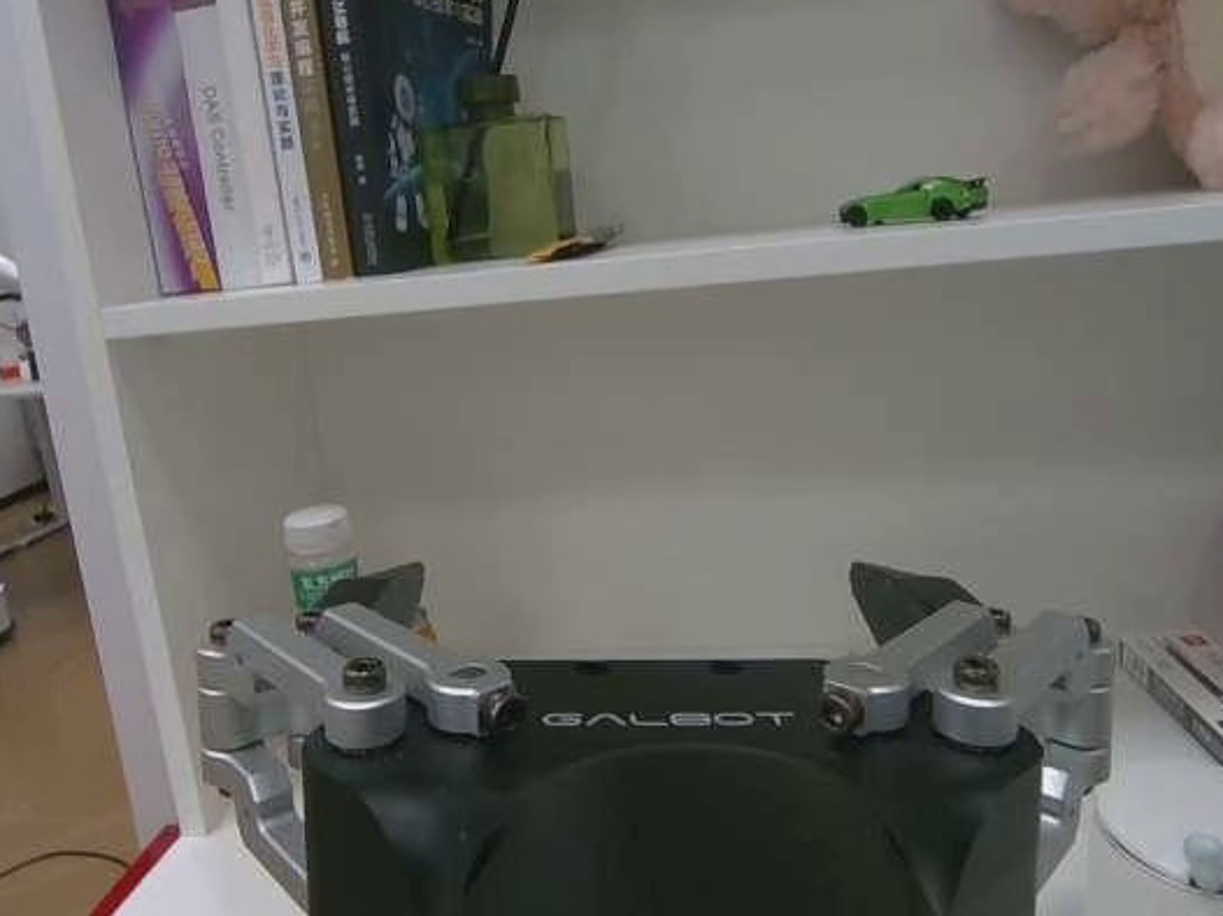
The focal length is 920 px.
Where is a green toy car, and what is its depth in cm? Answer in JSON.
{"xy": [914, 203], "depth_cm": 50.5}
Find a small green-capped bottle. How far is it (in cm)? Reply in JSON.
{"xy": [322, 549], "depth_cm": 55.4}
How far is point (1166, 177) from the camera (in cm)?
63.7
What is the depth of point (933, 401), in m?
0.694
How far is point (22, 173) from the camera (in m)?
0.775
